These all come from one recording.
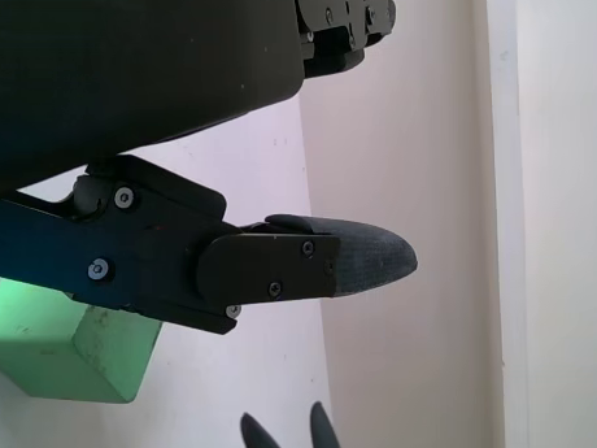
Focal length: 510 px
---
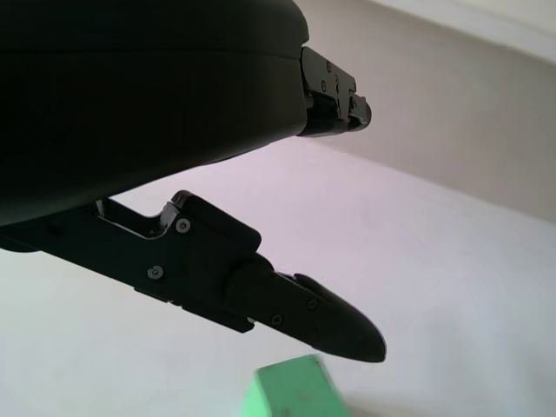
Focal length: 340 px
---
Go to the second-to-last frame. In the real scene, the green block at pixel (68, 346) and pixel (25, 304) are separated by 27 mm, point to point.
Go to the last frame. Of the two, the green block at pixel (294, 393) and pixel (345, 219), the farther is pixel (345, 219).
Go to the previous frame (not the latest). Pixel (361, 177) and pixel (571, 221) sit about 247 mm from each other.
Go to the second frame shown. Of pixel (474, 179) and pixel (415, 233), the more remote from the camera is pixel (474, 179).
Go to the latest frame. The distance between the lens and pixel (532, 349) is 327 mm.
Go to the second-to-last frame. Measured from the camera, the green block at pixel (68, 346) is 148 mm away.
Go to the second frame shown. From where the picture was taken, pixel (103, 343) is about 238 mm away.
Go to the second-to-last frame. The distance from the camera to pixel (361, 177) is 586 mm.
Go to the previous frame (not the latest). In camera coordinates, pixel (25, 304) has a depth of 162 mm.
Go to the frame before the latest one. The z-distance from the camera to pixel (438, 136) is 557 mm.
